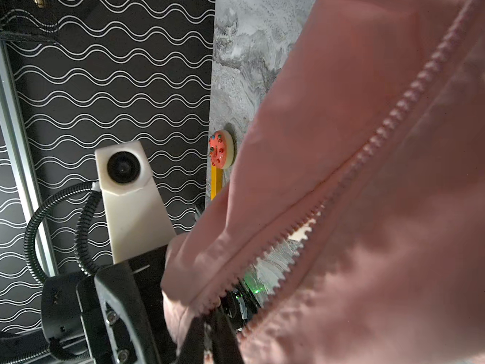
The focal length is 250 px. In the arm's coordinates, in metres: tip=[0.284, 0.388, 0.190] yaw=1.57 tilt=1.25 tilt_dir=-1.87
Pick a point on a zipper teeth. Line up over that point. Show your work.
Zipper teeth: at (441, 55)
Going straight down, the gripper lands at: (475, 257)
Gap right in the image ≈ 0.022 m (measured in the arm's xy plane; from this camera angle, the point appears left of the landing spot)
Gap up in the image ≈ 0.094 m
Image right, in the arm's axes = (cos(yaw), sin(yaw)) = (cos(1.57), sin(1.57)) = (0.001, 1.000)
Image up, in the arm's axes = (-sin(yaw), cos(yaw)) = (-1.000, 0.001)
Move = gap right · image right + gap up · image up = 0.022 · (0.001, 1.000) + 0.094 · (-1.000, 0.001) = (-0.094, 0.022) m
Target = tip + move = (0.284, 0.388) + (-0.094, 0.022) = (0.190, 0.410) m
Length of the move = √((-0.094)² + 0.022²) = 0.097 m
Already lined up (within 0.02 m)? 0.097 ≥ 0.02, so no
